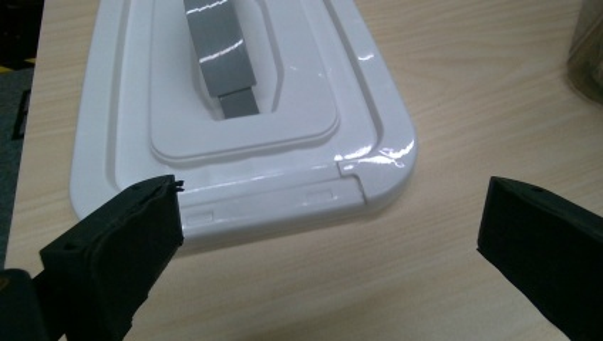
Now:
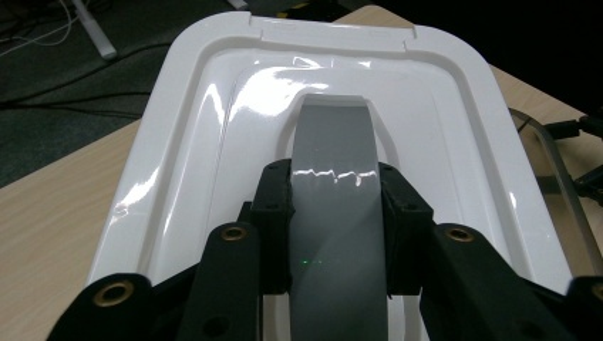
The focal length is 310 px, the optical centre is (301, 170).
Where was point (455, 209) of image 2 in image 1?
out of view
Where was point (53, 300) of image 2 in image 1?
out of view
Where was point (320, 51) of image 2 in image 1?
out of view
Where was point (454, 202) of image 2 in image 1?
out of view
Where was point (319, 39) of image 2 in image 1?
out of view
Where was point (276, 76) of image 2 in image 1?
out of view
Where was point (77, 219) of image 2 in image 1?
out of view
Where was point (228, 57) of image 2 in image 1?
out of view
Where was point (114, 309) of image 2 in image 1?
on the gripper
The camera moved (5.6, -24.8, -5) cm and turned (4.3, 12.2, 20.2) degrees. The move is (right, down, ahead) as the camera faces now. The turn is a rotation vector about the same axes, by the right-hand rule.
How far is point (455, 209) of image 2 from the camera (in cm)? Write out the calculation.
Same point in image 1: out of view, so can't triangulate
Depth by eye: about 11.9 cm
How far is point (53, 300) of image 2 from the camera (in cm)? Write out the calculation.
Same point in image 1: out of view, so can't triangulate
Depth by eye: about 29.8 cm
